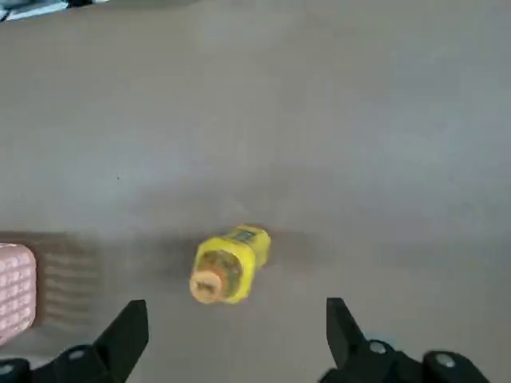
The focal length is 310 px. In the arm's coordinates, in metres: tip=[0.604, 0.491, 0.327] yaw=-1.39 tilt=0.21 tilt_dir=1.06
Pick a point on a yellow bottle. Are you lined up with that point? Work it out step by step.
Yellow bottle: pixel (229, 258)
Spot straight below the gripper: (285, 232)
Offset right in the image ≈ -0.041 m
Offset up in the image ≈ -0.007 m
Image right, in the arm's axes = (cos(yaw), sin(yaw)) = (cos(-1.39), sin(-1.39)) = (0.180, -0.984)
Image up, in the arm's axes = (-sin(yaw), cos(yaw)) = (0.984, 0.180)
Move = offset right × image right + offset up × image up = -0.041 × (0.180, -0.984) + (-0.007) × (0.984, 0.180) = (-0.014, 0.039) m
Target = tip + move = (0.604, 0.491) + (-0.014, 0.039) = (0.590, 0.530) m
Length of the move = √((-0.014)² + 0.039²) = 0.041 m
Lined up (within 0.02 m)? 0.041 ≥ 0.02, so no
